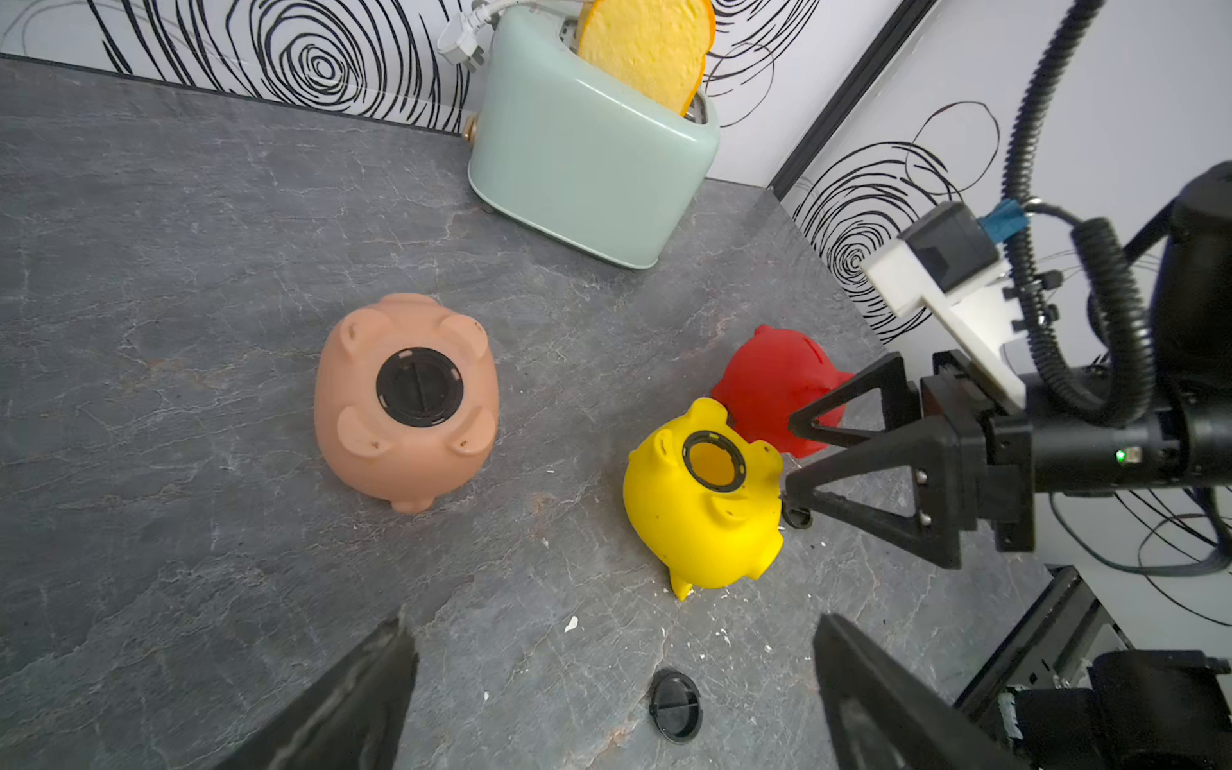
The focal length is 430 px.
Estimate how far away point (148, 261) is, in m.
0.303
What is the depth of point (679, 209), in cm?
44.9
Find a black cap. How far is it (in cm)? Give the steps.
Pixel: (419, 387)
Endpoints: (419, 347), (419, 427)
Size in pixels = 427 - 347 = 80 px
Physical size ≈ 4.3 cm
Distance = focal length × physical size / size in pixels = 430 × 4.3 / 80 = 23.1 cm
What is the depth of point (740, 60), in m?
0.632
